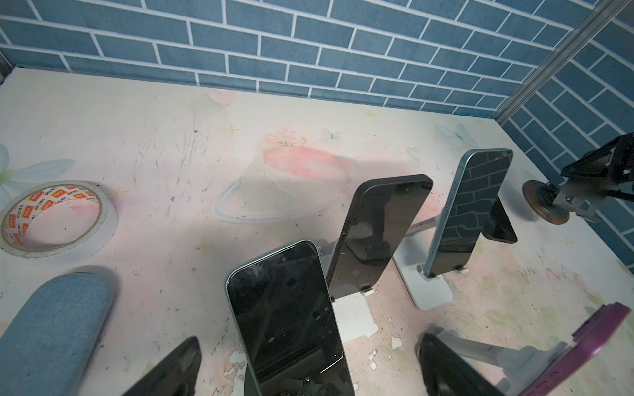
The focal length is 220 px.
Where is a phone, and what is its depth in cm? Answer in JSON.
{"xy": [278, 297], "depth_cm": 15.5}
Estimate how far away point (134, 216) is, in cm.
28.6
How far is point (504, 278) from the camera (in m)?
0.376
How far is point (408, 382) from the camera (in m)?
0.261
